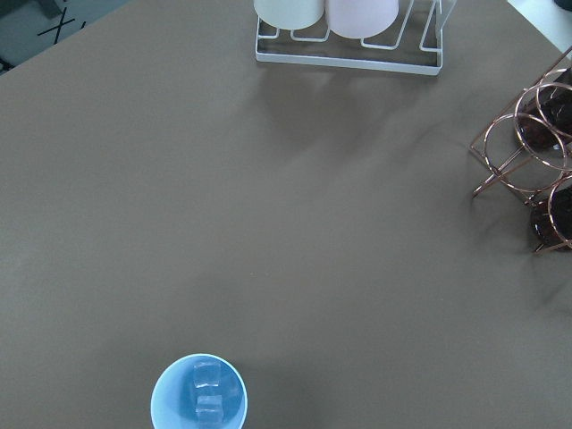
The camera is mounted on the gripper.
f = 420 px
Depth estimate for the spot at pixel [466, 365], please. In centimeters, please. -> 41.3cm
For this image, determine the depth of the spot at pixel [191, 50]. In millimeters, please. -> 492mm
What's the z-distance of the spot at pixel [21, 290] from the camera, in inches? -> 16.9in
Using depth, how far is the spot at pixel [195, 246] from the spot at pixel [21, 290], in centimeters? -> 18.4cm
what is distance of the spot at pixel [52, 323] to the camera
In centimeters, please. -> 42.2cm
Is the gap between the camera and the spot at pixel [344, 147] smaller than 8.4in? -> no
